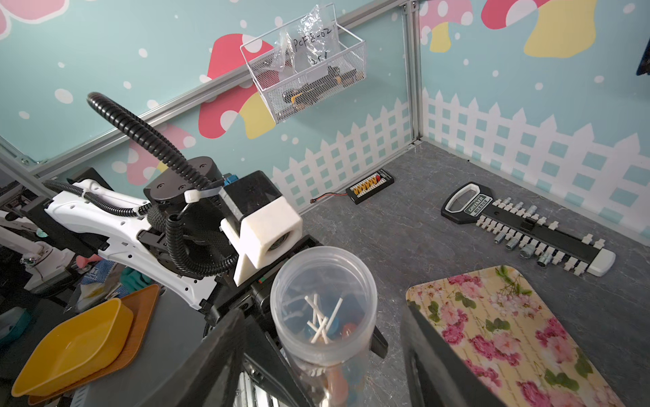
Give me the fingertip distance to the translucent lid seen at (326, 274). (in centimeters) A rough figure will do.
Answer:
Distance is 4 cm.
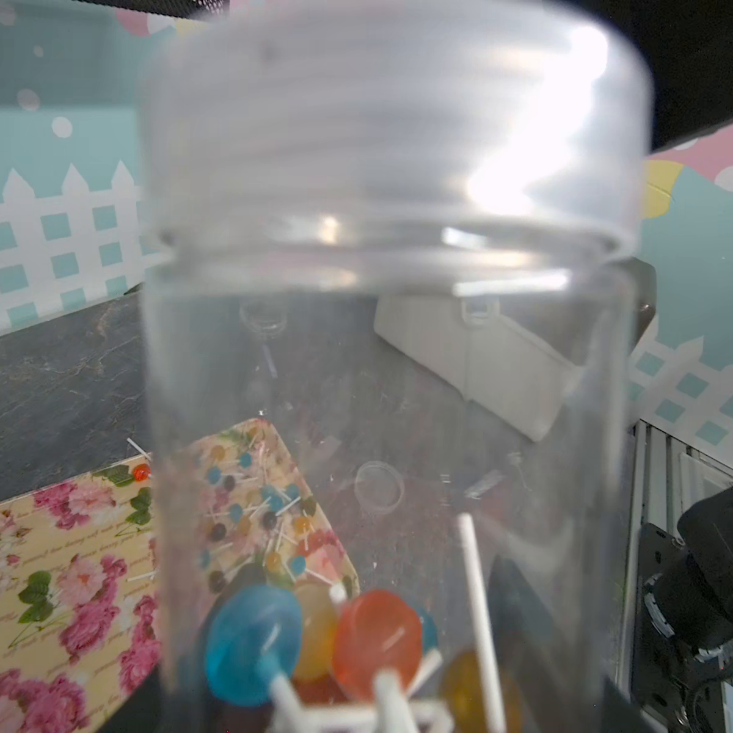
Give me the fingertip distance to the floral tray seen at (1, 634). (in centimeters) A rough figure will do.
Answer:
Distance is 28 cm.
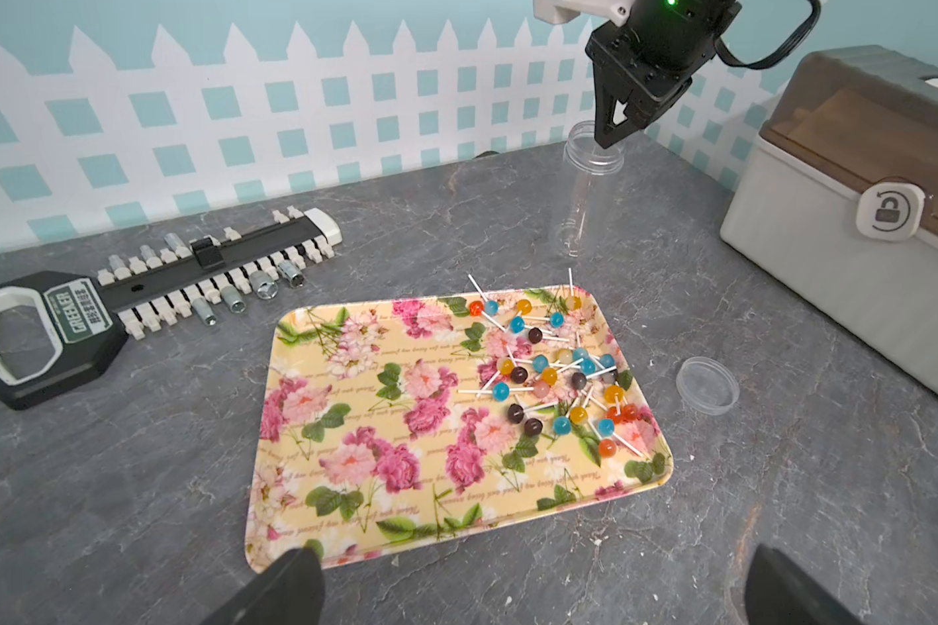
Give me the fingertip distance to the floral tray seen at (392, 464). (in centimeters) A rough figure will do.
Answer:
Distance is 25 cm.
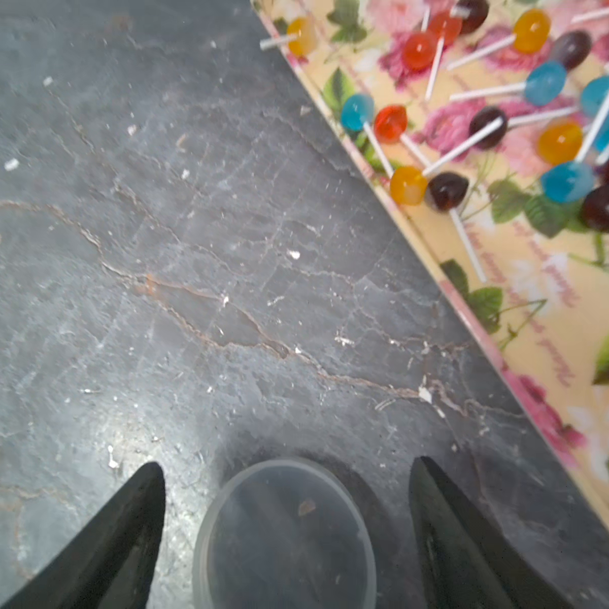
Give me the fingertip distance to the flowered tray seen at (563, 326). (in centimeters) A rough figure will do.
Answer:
Distance is 11 cm.
